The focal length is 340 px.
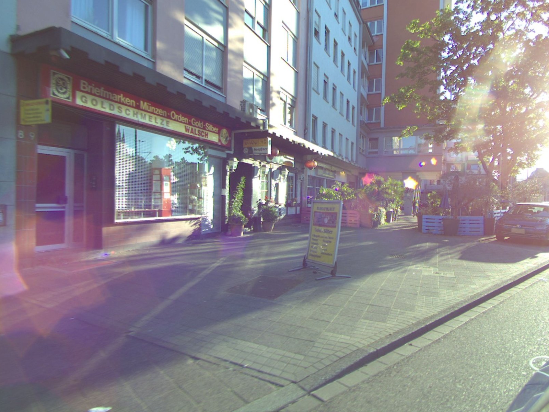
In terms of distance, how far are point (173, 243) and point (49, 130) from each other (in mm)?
4100

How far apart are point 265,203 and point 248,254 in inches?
231

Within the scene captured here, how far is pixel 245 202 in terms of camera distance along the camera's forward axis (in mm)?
13360

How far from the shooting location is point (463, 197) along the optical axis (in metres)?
14.2

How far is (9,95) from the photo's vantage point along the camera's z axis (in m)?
5.75

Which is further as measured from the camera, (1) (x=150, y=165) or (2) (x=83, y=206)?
(1) (x=150, y=165)

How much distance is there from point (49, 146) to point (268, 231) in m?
7.61

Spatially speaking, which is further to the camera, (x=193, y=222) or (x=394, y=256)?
(x=193, y=222)

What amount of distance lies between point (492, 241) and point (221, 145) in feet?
32.2

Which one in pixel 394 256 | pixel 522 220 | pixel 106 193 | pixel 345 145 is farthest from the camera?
pixel 345 145

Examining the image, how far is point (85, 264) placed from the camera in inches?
258

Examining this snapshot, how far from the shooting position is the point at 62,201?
7.26 metres

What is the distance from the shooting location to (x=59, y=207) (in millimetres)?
7303

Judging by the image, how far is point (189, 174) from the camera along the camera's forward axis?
10.8 m

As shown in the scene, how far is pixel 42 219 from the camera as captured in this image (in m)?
6.98

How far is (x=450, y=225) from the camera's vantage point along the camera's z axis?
1447cm

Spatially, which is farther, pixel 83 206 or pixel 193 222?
pixel 193 222

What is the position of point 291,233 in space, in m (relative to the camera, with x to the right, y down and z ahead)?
(0.61, 0.98, 12.61)

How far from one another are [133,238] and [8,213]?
277 centimetres

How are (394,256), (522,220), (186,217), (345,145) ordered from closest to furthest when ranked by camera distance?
1. (394,256)
2. (186,217)
3. (522,220)
4. (345,145)

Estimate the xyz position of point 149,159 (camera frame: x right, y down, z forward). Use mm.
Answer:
(-3488, -1258, 9483)

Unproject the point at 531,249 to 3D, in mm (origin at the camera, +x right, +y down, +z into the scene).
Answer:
(7626, 1229, 10129)

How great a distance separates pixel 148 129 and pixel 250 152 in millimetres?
4602
